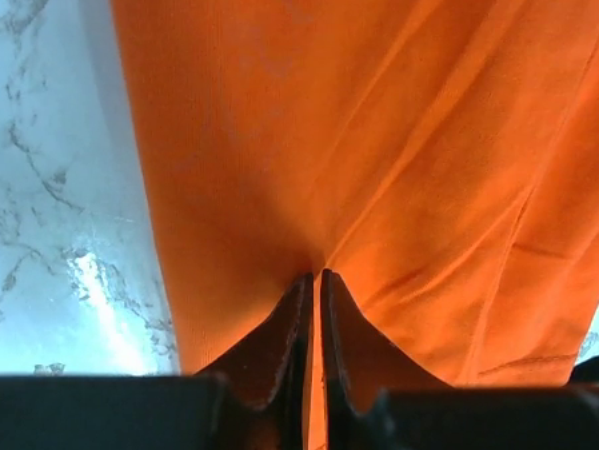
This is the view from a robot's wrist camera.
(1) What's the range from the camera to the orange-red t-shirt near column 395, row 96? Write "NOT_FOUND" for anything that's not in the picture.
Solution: 0.132 metres.
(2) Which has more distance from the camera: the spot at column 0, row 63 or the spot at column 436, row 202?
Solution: The spot at column 436, row 202.
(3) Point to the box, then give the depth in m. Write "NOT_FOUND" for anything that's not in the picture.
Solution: NOT_FOUND
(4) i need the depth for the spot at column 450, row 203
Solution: 0.158 metres.
